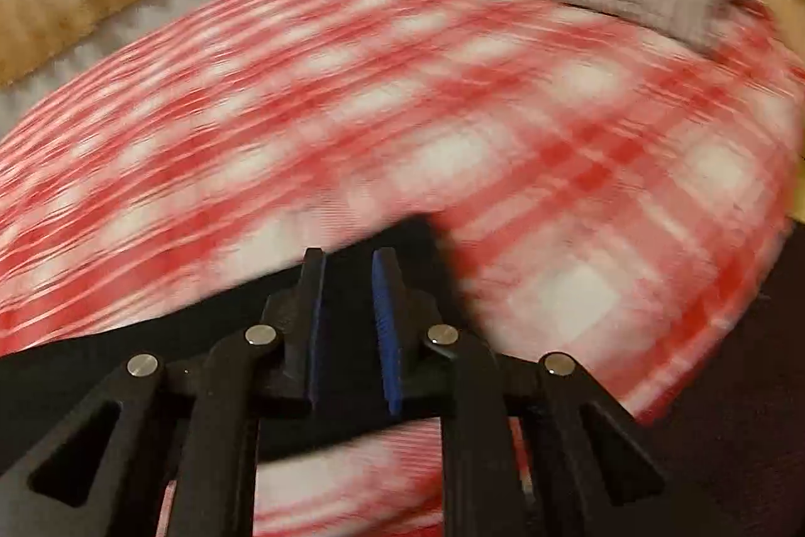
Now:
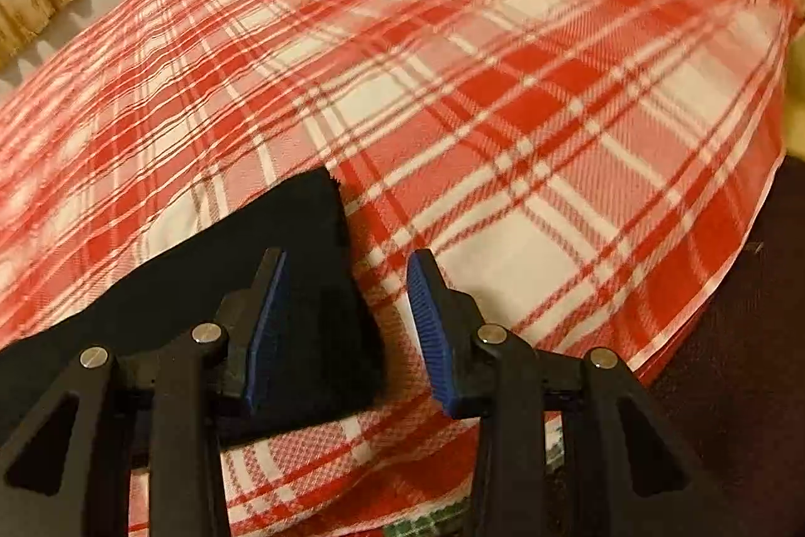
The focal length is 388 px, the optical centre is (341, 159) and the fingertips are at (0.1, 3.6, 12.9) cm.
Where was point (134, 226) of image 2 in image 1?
[213, 243]
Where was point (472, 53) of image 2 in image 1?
[537, 121]
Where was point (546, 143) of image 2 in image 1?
[598, 203]
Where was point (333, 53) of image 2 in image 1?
[408, 106]
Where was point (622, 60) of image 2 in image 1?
[662, 136]
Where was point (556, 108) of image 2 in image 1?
[606, 175]
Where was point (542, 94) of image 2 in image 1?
[595, 162]
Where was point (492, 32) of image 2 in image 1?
[554, 103]
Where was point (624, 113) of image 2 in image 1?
[660, 181]
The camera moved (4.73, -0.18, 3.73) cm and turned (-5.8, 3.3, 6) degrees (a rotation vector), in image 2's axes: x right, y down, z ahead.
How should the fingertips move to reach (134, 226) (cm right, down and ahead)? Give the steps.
In image 1: (213, 243)
Lens distortion: too large to triangulate
Depth by eye ≈ 29.6 cm
Right of the camera ≈ -17.9 cm
Down from the camera ≈ 5.8 cm
Offset = (right, down, depth) - fingertips = (-17.9, 5.8, 29.6) - (0.1, 3.6, 12.9) = (-18.0, 2.2, 16.7) cm
Would closing now pinch that exact spot? no
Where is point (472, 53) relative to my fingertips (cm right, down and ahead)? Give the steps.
In image 1: (537, 121)
Lens distortion: too large to triangulate
Depth by eye ≈ 25.4 cm
Right of the camera ≈ 9.2 cm
Down from the camera ≈ -7.4 cm
Offset = (right, down, depth) - fingertips = (9.2, -7.4, 25.4) - (0.1, 3.6, 12.9) = (9.1, -11.0, 12.5) cm
Would closing now pinch that exact spot? no
